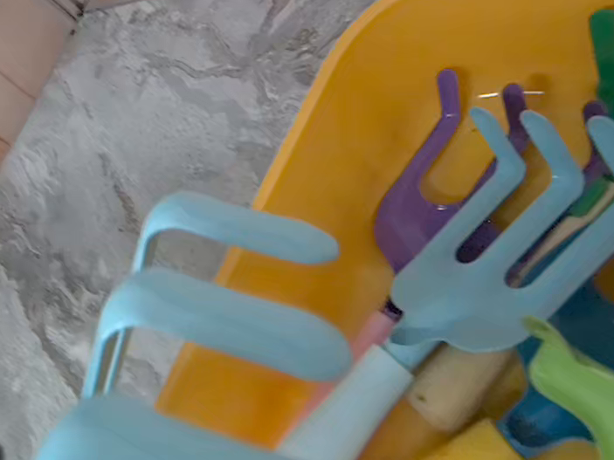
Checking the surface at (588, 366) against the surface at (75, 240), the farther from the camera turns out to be the surface at (75, 240).
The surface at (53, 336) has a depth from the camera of 0.463 m.
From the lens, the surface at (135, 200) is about 0.477 m away.
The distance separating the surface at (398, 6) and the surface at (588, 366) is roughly 0.152 m.
